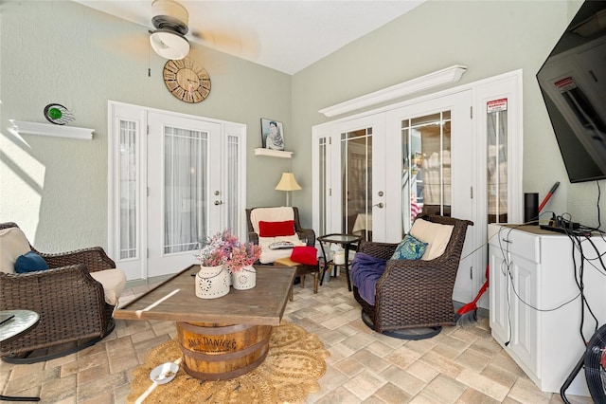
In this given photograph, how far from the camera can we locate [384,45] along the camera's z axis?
341cm

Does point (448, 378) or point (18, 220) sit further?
point (18, 220)

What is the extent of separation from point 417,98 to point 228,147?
2684mm

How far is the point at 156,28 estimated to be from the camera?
9.98 ft

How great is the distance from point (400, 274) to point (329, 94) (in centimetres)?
299

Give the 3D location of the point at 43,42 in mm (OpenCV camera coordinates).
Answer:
(-2702, -1659, 2857)

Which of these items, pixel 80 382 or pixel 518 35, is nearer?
pixel 80 382

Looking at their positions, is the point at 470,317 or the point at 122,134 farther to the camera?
the point at 122,134

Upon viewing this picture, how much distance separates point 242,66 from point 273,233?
264 centimetres

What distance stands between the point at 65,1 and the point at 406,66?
383 centimetres

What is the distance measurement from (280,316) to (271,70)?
421cm

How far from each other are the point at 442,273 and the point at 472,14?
2466mm

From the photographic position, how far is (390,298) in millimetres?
2160

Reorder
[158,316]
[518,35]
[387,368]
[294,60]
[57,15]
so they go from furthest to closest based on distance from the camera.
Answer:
[294,60] > [57,15] > [518,35] > [387,368] > [158,316]

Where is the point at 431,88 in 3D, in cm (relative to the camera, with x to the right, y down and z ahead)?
(138, -122, 296)

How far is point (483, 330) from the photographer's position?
7.50 feet

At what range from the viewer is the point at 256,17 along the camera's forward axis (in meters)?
3.27

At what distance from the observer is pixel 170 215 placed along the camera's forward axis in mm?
3715

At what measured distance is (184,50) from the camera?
3104 mm

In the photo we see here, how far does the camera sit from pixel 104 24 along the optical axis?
3.18 m

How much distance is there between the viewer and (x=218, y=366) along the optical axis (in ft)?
5.35

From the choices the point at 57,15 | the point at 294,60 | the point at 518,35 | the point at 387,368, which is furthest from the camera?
the point at 294,60

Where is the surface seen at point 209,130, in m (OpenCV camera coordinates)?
(-1.36, -1.04, 4.00)
